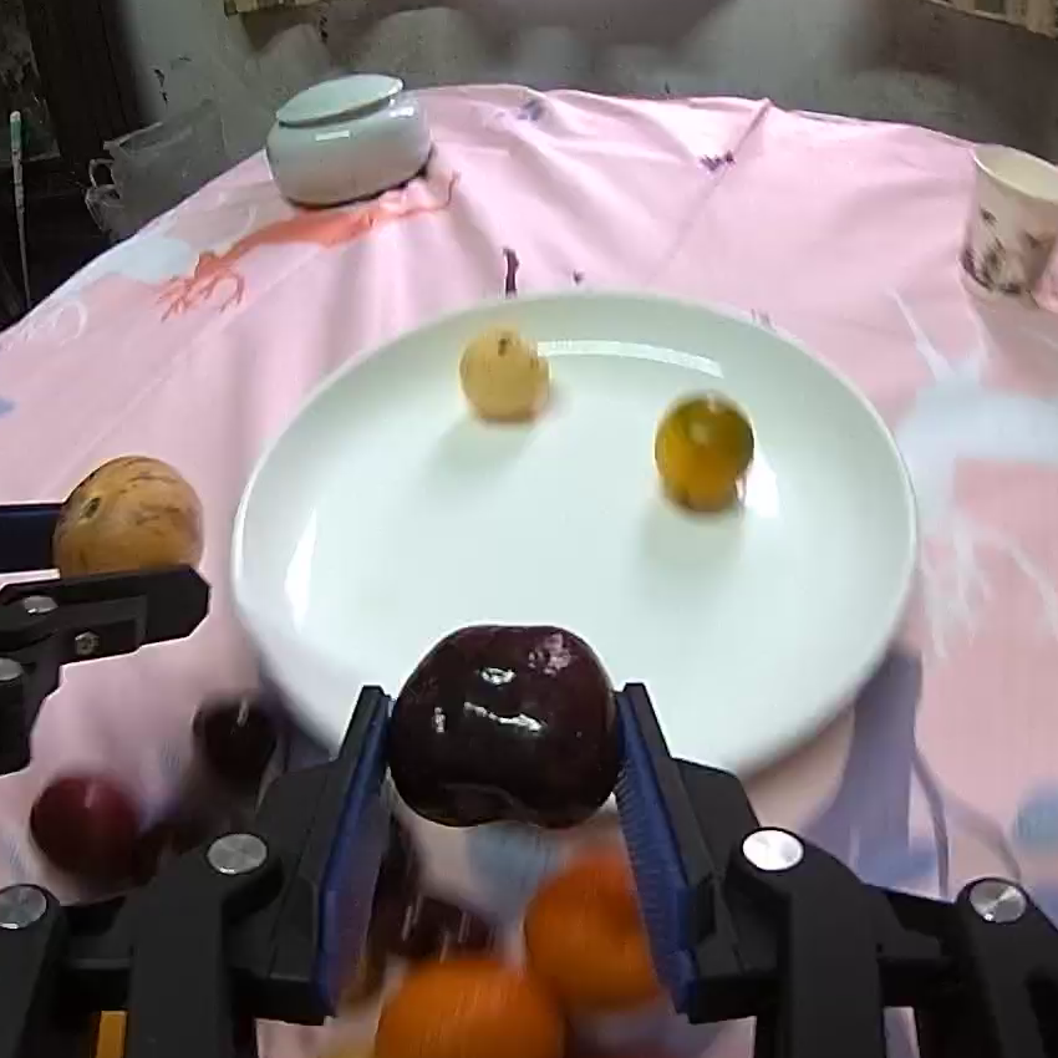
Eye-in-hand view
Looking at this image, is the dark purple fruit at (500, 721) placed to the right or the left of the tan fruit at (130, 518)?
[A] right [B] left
[A]
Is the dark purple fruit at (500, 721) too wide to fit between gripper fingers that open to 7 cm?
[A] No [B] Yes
[A]
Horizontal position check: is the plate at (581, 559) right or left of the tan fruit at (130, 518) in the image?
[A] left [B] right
[B]
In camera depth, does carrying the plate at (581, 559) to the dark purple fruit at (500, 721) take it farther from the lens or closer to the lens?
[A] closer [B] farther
[A]
